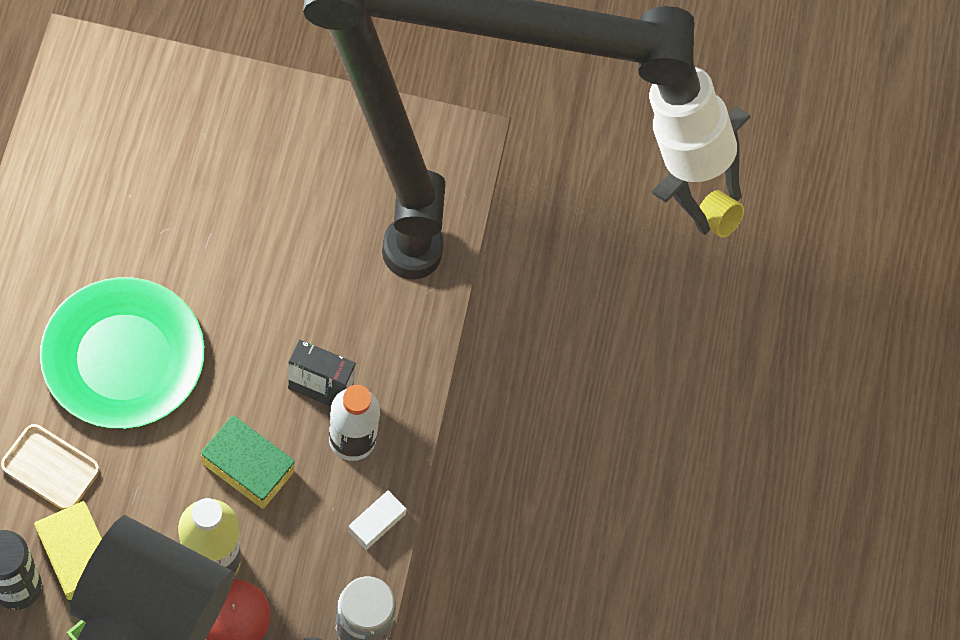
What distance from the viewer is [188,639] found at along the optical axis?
4.956 feet

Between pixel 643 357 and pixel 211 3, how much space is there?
0.947 meters

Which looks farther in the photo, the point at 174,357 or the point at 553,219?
the point at 553,219

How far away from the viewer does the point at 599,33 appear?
1.895 metres

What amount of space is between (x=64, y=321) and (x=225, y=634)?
16.64 inches

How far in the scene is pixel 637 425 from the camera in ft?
10.233

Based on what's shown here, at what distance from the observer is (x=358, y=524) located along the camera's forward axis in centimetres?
218.3

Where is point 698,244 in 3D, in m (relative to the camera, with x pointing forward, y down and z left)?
(3.250, -0.125, -0.360)

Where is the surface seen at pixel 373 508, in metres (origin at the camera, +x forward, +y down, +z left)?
(2.191, 0.210, 0.118)

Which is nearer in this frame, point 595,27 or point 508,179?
point 595,27

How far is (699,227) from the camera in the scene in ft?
7.117

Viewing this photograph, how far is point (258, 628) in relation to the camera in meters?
2.095

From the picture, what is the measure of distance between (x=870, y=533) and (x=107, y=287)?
4.518 feet

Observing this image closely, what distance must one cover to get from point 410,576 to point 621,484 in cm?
36.3

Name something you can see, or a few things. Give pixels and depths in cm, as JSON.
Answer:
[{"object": "sponge", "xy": [69, 543], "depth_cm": 213.7}, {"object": "tray", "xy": [50, 467], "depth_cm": 219.4}]

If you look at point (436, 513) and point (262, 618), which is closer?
point (262, 618)

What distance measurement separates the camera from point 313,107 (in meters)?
2.400

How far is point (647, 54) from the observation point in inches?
75.68
